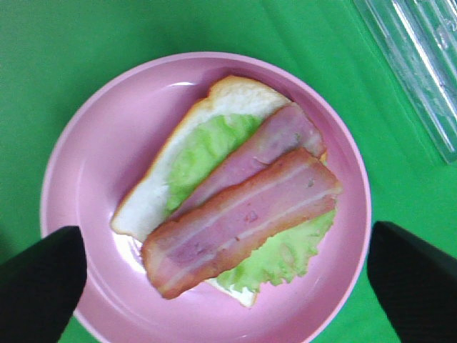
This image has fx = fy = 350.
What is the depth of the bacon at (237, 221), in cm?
21.9
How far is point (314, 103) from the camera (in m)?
0.23
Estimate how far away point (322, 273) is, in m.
0.25
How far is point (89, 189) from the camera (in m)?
0.23
